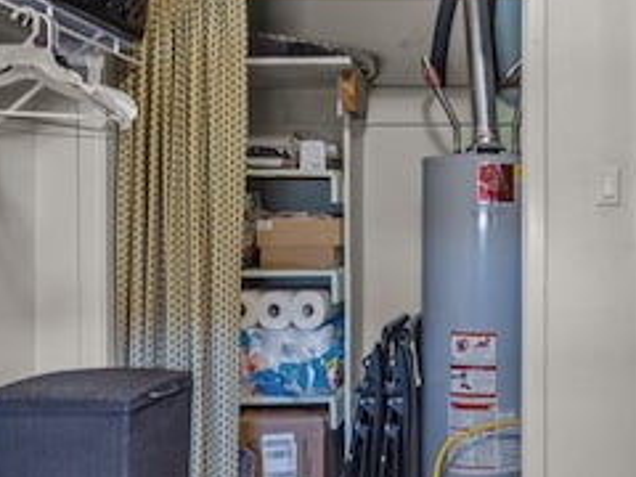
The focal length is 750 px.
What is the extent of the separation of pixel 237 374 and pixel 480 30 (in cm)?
140

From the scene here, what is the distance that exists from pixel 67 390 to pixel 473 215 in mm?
1256

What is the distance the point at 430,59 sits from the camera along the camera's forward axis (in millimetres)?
2859

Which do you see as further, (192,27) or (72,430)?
(192,27)

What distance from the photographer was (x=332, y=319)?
275 centimetres

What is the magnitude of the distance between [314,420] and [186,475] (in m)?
0.55

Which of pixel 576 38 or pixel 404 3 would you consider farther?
pixel 404 3

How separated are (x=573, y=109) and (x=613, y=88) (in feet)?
0.41

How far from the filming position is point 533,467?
6.56 feet

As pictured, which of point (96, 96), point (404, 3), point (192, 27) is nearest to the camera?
point (96, 96)

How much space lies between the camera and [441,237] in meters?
2.55

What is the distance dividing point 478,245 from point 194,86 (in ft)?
3.20

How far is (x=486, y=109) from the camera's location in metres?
2.64

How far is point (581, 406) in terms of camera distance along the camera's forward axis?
1.97 meters

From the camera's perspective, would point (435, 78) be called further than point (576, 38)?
Yes

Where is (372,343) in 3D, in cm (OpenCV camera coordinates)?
(25, 44, 323)

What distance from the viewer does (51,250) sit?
242 centimetres

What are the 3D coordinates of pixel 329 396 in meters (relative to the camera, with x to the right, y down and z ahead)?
(0.06, 0.55, 2.68)

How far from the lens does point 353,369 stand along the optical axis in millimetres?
3007

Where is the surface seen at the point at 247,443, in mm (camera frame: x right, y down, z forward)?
(-206, 692, 2687)

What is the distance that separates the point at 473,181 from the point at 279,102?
0.97m

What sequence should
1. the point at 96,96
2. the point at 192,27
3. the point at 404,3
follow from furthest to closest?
the point at 404,3 > the point at 192,27 > the point at 96,96

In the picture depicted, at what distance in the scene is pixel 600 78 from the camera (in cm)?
197
